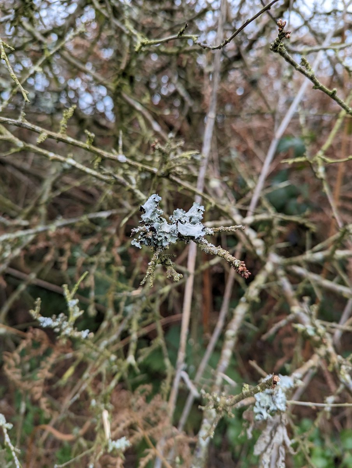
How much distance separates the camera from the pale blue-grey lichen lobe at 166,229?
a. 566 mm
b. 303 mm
b

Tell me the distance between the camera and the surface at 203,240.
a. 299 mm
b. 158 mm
a

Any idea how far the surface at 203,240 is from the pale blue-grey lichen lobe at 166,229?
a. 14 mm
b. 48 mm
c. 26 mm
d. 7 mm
c

